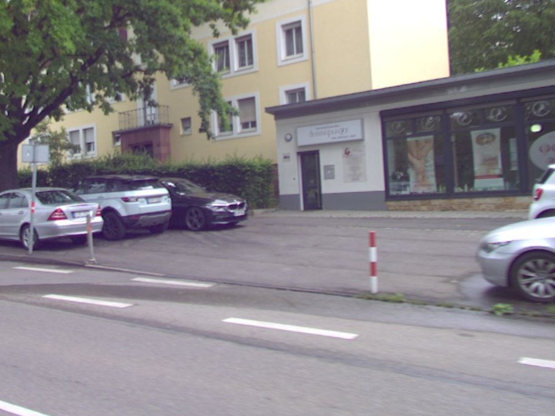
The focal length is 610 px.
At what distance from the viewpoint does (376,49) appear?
25038 mm

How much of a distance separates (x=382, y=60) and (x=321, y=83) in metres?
2.46

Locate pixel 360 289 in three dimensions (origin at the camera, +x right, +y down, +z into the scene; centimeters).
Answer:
(116, 115, 939)

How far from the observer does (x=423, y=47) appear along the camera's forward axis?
29349mm

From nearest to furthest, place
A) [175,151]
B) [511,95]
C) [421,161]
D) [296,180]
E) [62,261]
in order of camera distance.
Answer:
[62,261]
[511,95]
[421,161]
[296,180]
[175,151]

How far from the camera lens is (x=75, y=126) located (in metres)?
34.1

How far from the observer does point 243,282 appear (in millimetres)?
10094

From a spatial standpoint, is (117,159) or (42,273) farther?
(117,159)

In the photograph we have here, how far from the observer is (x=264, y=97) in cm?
2713

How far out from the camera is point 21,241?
13440 mm

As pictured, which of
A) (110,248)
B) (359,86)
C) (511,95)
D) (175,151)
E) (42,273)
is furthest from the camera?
(175,151)

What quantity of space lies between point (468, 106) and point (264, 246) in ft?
30.1

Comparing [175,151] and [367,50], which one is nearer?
[367,50]

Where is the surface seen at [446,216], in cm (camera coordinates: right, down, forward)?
(477, 23, 1912)

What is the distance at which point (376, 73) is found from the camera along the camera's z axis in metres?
24.8

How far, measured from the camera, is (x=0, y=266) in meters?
12.1

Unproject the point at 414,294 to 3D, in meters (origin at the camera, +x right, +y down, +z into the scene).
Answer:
(1.81, 1.14, 9.03)

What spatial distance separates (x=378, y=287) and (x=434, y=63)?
2311 centimetres

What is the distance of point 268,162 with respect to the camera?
76.1 ft

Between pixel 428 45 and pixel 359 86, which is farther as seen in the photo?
pixel 428 45

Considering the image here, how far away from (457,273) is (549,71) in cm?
1054

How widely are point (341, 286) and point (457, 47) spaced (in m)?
32.7

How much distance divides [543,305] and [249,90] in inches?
816
